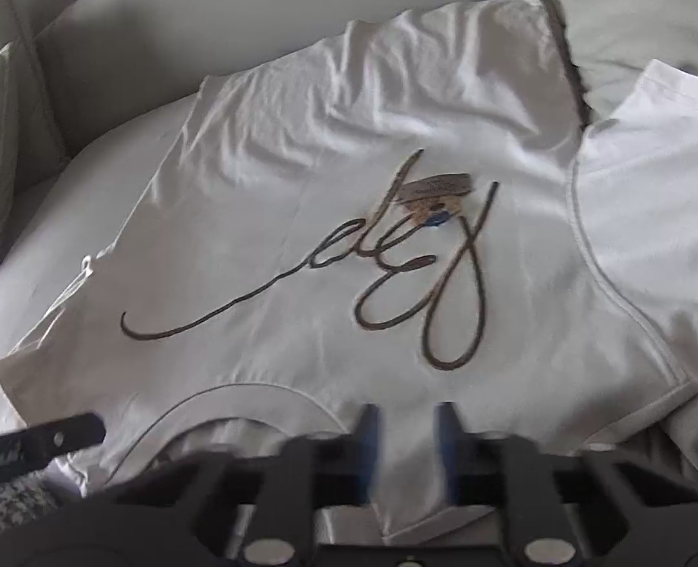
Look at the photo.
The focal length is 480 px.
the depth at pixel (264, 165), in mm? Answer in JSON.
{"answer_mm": 415}
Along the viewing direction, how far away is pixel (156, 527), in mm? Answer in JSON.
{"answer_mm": 61}
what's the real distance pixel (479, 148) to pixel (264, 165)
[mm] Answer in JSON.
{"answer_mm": 194}
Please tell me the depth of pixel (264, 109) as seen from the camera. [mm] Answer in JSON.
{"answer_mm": 493}
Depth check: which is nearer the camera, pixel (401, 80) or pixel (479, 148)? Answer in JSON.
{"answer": "pixel (479, 148)"}
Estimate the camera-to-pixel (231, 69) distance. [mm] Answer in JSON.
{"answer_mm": 630}
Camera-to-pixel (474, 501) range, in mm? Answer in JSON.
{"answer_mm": 87}
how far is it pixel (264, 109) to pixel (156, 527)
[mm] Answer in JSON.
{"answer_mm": 491}
